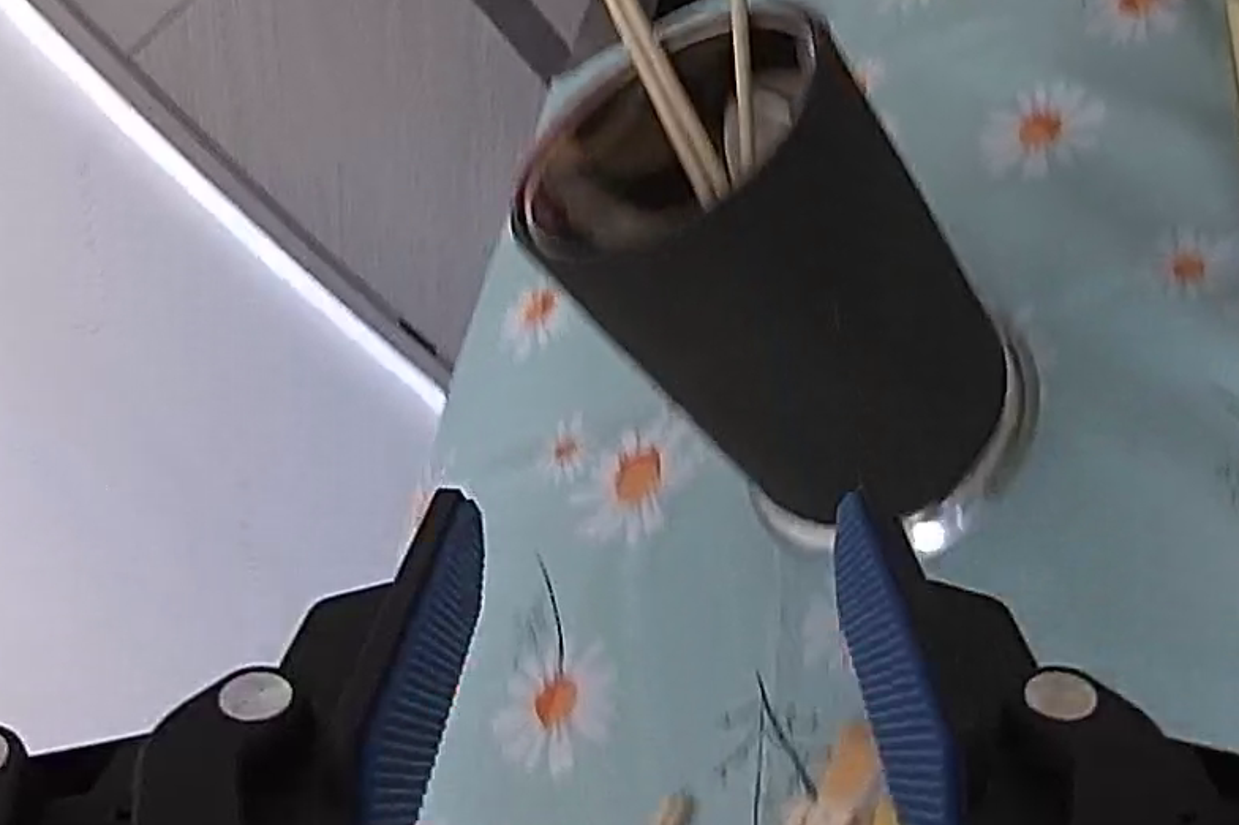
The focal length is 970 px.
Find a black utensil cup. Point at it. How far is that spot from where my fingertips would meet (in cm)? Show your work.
Where the fingertips would meet: at (660, 544), depth ≈ 12.9 cm
Black utensil cup: at (790, 286), depth ≈ 25.2 cm
Ahead = object depth - fingertip depth = 25.2 - 12.9 = 12.3 cm
Right of the fingertips ≈ 3.5 cm
Down from the fingertips ≈ -3.4 cm
Distance = √(ahead² + right² + down²) = √(12.3² + 3.5² + (-3.4)²) = 13.2 cm
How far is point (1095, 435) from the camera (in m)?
0.307
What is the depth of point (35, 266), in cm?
132.9
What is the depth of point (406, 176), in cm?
158.4
